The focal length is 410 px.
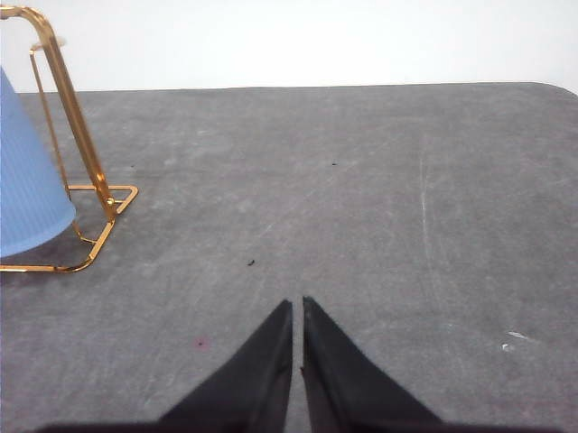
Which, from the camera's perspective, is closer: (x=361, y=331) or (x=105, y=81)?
(x=361, y=331)

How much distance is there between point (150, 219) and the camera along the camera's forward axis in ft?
1.199

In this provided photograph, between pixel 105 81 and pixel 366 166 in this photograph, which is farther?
pixel 105 81

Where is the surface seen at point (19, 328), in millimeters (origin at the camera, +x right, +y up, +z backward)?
(-179, -73, -264)

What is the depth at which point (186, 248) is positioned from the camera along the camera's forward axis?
330 mm

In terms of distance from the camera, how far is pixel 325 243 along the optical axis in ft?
1.084

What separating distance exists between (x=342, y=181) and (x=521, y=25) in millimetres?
424

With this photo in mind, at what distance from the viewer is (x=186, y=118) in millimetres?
574

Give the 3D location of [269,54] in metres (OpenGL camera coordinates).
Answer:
(-0.043, 0.256, -0.650)

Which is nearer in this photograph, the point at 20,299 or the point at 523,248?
the point at 20,299

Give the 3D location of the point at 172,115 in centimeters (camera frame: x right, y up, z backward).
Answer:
(-17.8, 14.3, -58.6)

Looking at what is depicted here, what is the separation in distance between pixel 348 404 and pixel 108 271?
11.12 inches

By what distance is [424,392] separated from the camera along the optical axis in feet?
0.722

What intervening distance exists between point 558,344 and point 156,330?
245 millimetres

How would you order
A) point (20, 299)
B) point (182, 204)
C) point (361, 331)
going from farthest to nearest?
point (182, 204)
point (20, 299)
point (361, 331)

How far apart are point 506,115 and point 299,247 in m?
0.384

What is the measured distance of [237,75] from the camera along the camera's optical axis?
672mm

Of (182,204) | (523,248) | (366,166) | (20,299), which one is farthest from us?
(366,166)

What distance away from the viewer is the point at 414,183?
15.98 inches

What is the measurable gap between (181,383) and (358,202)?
8.72 inches

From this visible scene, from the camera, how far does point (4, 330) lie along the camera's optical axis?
0.864 ft

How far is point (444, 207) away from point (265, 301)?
19.1 centimetres

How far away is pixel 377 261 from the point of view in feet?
1.018
